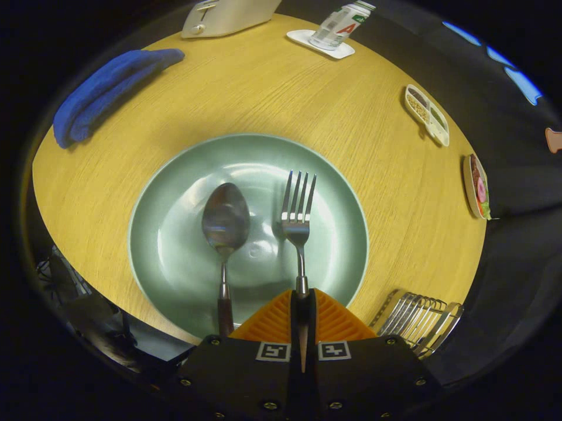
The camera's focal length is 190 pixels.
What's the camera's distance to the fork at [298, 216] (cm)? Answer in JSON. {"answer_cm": 15.0}
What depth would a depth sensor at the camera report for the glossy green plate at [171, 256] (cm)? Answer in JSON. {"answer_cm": 13.2}
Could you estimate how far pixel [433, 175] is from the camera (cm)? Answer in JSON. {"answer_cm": 25.9}
